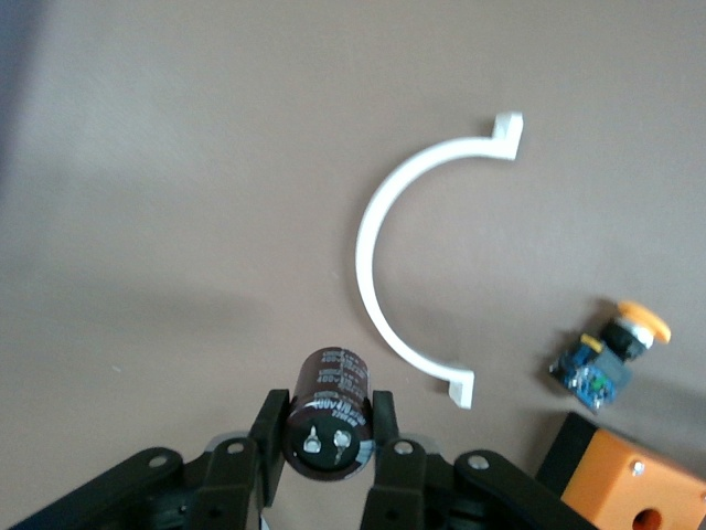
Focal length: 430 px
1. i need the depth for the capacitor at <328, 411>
Around 0.134 m.
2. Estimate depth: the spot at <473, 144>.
I'd say 0.277 m.
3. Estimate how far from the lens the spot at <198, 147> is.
Roughly 0.278 m.
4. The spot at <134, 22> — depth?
Roughly 0.264 m.
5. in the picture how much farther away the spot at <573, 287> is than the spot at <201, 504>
It's 0.230 m farther away.
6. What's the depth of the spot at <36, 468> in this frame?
Close to 0.289 m.
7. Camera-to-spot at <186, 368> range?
0.293 m or so.
